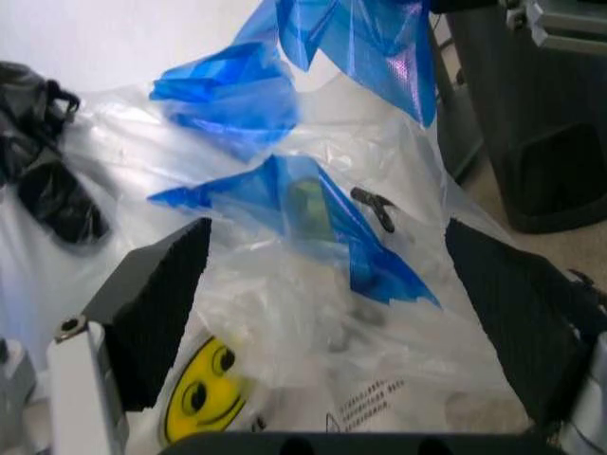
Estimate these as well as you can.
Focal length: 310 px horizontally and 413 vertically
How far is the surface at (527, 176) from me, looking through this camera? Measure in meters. 0.624 m.
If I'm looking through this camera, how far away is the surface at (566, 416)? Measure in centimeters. 7.7 cm.
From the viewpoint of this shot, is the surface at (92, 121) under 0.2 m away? No.
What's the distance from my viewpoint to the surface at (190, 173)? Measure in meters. 0.278 m.
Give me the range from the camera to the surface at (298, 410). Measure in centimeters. 31.5 cm.
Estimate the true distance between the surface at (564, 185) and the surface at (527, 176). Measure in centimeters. 6.1 cm.
